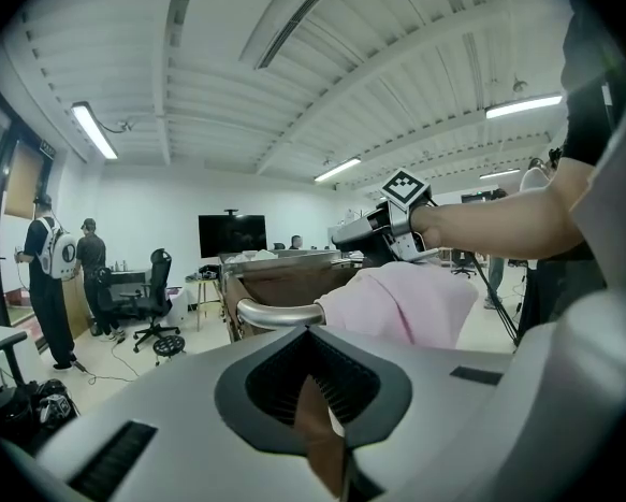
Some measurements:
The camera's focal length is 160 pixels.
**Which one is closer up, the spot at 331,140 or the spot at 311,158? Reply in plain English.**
That's the spot at 331,140.

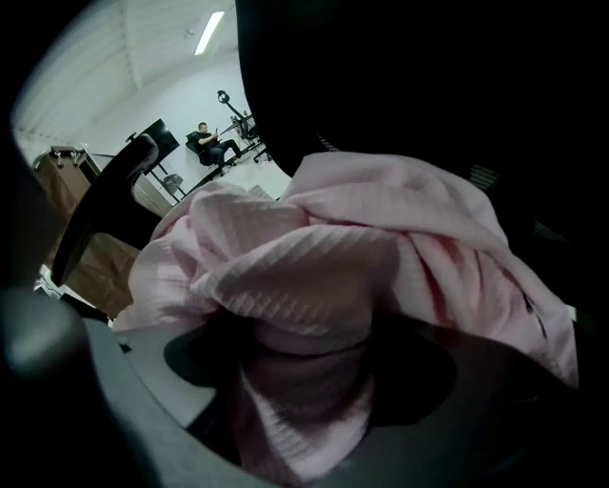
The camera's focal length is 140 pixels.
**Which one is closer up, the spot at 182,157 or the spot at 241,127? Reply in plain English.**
That's the spot at 241,127.

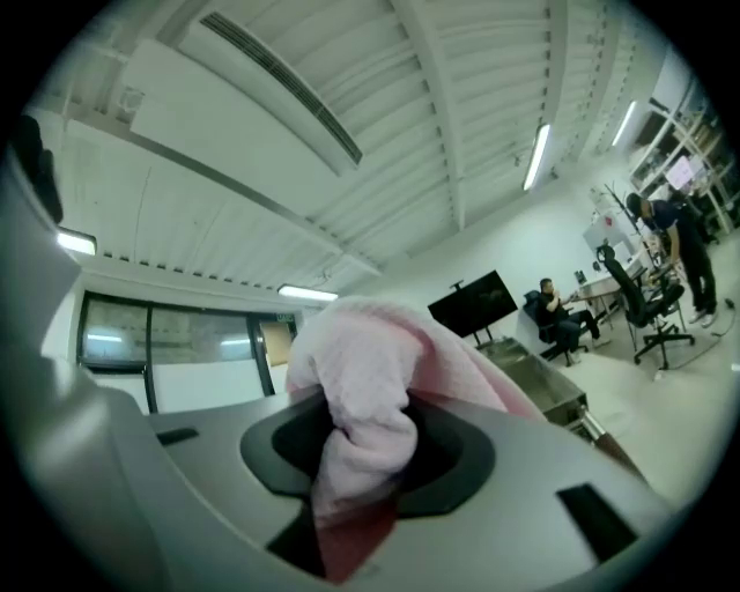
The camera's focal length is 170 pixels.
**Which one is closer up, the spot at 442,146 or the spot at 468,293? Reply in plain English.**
That's the spot at 442,146.

